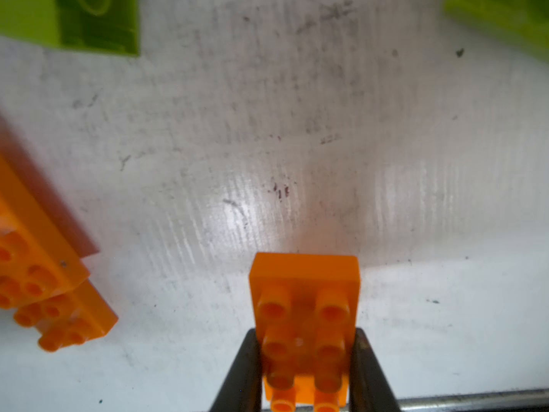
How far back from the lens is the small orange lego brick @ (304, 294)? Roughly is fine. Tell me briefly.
Somewhere near 8 cm.
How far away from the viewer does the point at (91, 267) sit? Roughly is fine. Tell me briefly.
Depth: 14 cm.
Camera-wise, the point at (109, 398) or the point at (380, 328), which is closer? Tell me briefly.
The point at (380, 328) is closer to the camera.
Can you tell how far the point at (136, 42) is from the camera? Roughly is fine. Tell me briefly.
Looks like 9 cm.
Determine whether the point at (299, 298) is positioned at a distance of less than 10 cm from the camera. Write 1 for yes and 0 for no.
1
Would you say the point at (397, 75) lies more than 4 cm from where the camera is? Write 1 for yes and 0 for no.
1
